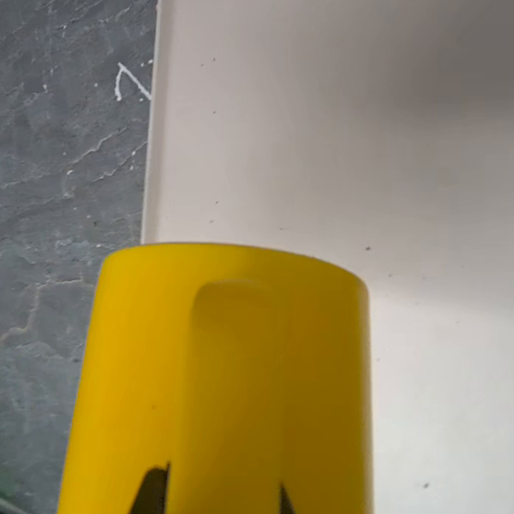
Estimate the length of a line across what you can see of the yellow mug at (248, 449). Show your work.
Real span ~ 7.1 cm
Edge pixels: (68, 449), (370, 449)
Span in pixels = 370 - 68 = 302 px
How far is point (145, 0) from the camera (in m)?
0.348
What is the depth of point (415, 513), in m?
0.260
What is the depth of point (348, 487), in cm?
11.2
